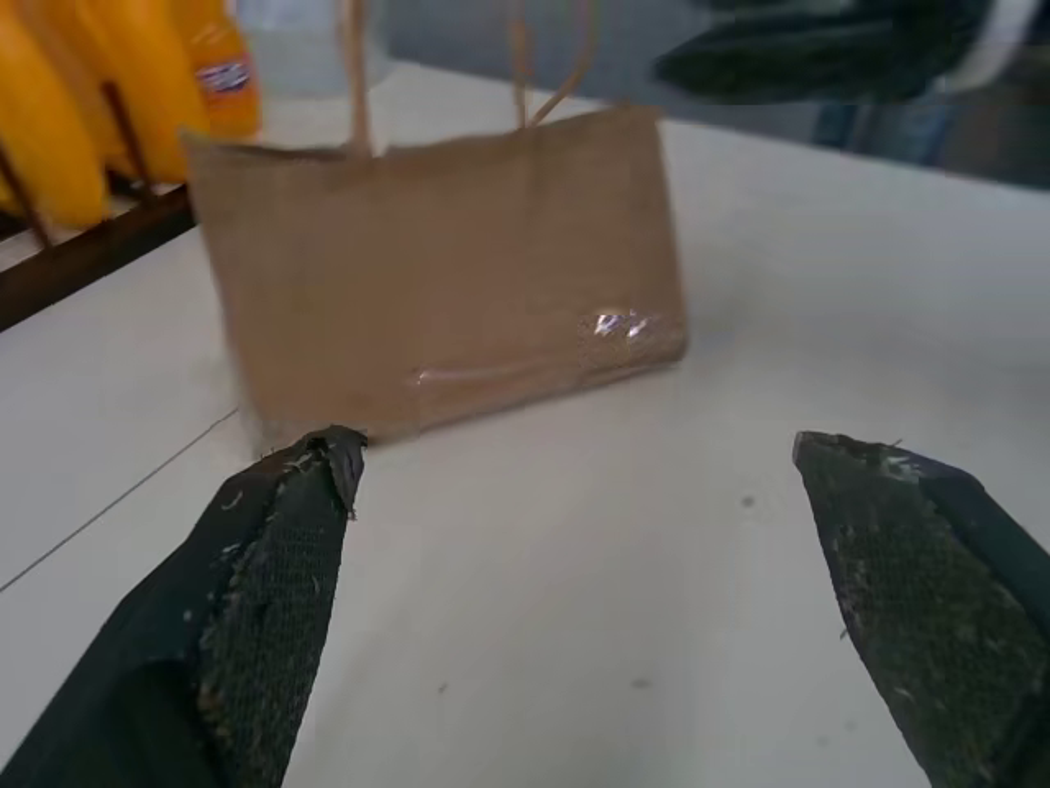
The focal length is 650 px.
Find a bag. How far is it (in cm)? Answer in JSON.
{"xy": [445, 279], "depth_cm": 28.5}
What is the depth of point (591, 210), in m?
0.301
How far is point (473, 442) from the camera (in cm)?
28.9
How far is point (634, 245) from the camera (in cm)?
30.9
